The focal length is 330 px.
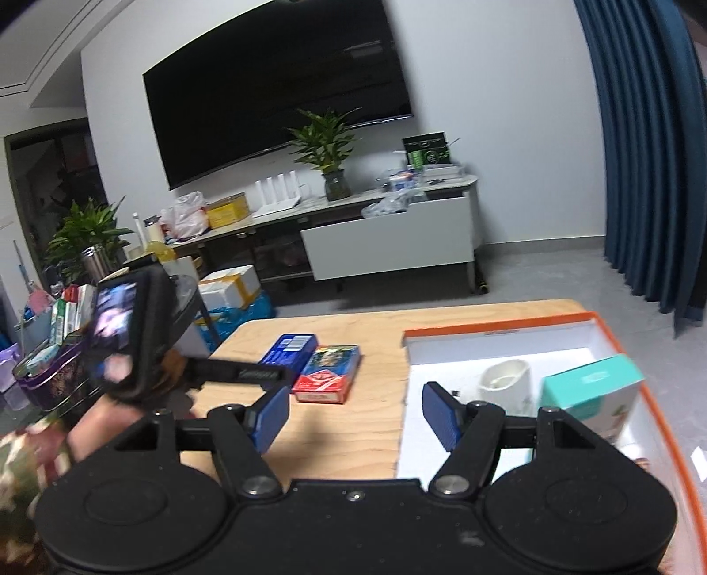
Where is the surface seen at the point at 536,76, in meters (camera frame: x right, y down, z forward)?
(0.823, -1.071, 1.046)

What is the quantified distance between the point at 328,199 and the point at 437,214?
1.668 ft

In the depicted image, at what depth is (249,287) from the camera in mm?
1361

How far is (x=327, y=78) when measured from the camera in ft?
3.973

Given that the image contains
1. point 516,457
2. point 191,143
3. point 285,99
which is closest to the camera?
point 516,457

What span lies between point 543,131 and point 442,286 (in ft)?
2.977

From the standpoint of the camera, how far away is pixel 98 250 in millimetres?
611

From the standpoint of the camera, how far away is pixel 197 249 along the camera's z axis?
4.770 ft

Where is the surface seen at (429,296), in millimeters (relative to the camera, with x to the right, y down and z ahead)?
(309, -65, 1368)

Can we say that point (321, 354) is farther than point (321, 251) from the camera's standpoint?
No

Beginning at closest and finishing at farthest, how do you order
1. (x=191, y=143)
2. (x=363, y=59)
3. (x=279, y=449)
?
1. (x=279, y=449)
2. (x=363, y=59)
3. (x=191, y=143)

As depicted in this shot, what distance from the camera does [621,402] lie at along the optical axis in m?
0.156

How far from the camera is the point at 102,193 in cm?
182.5

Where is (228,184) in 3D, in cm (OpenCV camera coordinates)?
(-69.5, -69.6, 161.4)

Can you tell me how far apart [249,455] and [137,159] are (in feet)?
7.645

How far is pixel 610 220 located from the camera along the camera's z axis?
1143mm

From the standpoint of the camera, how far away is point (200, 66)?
123.2cm

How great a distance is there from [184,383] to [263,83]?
1.571m

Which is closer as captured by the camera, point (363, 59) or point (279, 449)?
point (279, 449)

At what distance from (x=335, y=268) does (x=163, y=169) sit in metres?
1.373

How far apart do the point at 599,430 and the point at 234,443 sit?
8.73 inches

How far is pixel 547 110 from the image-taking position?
3.675 ft

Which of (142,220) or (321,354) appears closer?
(321,354)
